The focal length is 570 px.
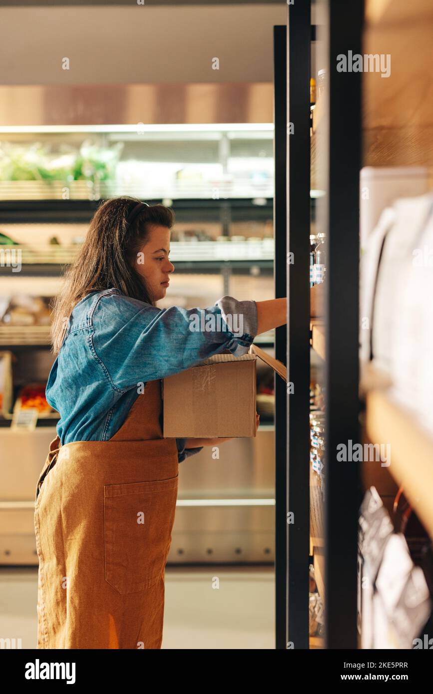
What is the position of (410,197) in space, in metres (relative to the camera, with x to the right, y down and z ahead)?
(0.39, -0.30, 1.14)

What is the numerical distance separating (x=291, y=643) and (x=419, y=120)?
1.26 m

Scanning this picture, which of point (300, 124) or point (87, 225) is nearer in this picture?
point (300, 124)

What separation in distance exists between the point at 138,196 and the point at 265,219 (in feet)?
2.63

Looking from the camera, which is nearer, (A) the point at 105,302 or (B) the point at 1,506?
(A) the point at 105,302

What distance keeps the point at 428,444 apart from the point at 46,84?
12.3 ft

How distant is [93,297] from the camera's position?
1598 millimetres

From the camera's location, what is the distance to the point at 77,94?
10.6 ft

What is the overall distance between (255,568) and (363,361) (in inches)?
105

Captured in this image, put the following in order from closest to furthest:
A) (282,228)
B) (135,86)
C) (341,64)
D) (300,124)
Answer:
(341,64) → (300,124) → (282,228) → (135,86)

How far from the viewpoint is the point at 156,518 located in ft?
5.45

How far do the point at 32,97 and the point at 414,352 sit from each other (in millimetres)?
3106

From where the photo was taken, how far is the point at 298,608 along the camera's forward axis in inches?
57.2

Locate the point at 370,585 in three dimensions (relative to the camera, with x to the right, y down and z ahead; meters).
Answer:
(0.29, 0.44, 1.07)

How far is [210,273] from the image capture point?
362 cm

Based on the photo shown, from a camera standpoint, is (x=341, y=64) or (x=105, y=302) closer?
(x=341, y=64)

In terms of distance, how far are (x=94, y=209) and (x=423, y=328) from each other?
302 cm

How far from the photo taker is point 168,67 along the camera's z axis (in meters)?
3.59

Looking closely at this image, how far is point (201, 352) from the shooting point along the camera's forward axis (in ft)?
4.70

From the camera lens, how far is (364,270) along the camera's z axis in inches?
45.1

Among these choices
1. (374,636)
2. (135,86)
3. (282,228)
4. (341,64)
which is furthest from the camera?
(135,86)

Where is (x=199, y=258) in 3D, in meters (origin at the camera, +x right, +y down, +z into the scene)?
(-0.11, -0.53, 3.44)

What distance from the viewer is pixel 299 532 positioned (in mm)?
1437
